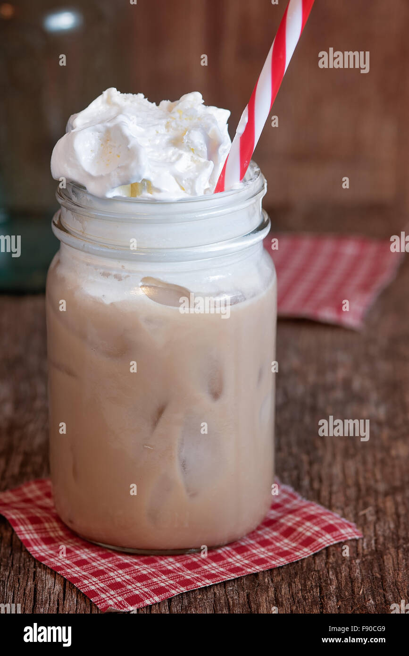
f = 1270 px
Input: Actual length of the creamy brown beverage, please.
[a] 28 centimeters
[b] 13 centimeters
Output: b
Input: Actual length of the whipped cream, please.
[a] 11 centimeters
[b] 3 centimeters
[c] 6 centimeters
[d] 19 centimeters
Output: c
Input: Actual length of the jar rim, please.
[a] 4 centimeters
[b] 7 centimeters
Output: b
